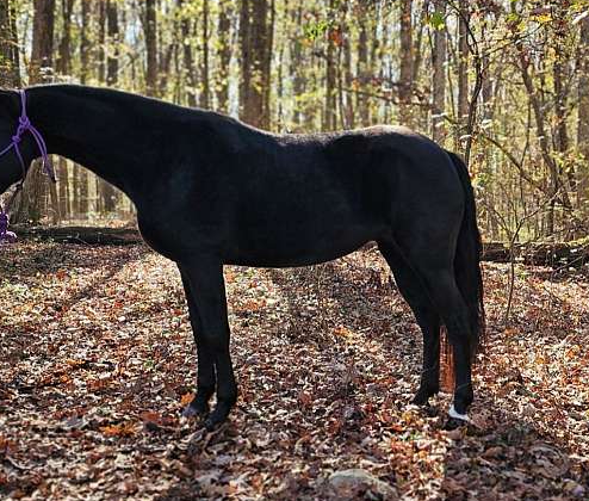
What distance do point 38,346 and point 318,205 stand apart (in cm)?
347

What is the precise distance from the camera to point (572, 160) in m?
9.12

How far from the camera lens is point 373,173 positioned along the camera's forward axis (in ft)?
14.6

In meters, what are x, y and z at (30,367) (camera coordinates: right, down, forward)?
(-2.37, 1.06, 5.51)

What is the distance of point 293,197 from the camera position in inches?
171

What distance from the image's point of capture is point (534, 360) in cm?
626

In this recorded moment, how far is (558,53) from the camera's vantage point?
843cm

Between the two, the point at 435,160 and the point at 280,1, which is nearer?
the point at 435,160

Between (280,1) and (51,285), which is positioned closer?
(51,285)

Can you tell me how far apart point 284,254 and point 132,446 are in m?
1.65

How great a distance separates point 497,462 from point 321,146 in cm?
244

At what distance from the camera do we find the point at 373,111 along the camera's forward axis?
23856 mm

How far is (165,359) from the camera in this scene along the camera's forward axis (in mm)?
5970

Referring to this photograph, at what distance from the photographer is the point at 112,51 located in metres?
21.9

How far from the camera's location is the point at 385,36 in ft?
91.3

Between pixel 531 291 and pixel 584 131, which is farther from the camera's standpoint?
pixel 584 131

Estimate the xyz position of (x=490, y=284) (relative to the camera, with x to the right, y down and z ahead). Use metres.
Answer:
(2.89, 0.50, 9.30)

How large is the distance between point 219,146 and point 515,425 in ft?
9.68

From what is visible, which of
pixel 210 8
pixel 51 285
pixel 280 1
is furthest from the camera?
pixel 280 1

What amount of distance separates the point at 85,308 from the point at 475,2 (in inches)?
251

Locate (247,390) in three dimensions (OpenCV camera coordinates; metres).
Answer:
(-0.40, 1.18, 5.24)

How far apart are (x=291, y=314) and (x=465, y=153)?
3.28 metres

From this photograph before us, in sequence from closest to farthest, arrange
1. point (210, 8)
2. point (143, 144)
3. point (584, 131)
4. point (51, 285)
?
point (143, 144), point (51, 285), point (584, 131), point (210, 8)
